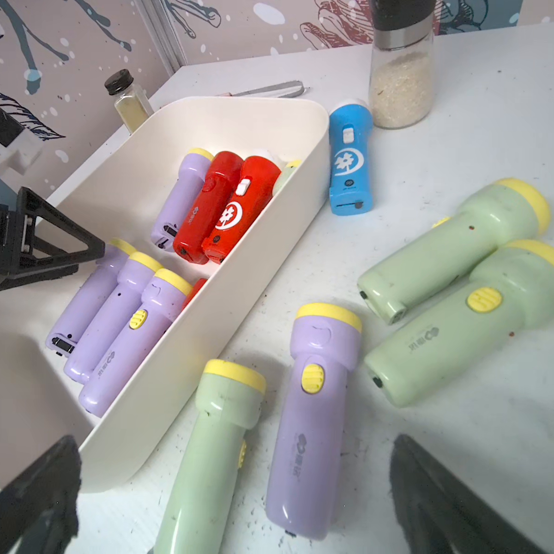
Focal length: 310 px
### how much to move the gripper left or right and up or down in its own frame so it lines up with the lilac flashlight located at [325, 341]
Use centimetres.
The in-plane displacement from the gripper axis to the lilac flashlight located at [325, 341] amounts to 5.5 cm to the right and 3.4 cm down.

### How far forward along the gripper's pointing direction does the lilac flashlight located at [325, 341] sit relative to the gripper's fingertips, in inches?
To be level with the lilac flashlight located at [325, 341], the gripper must still advance 3.7 in.

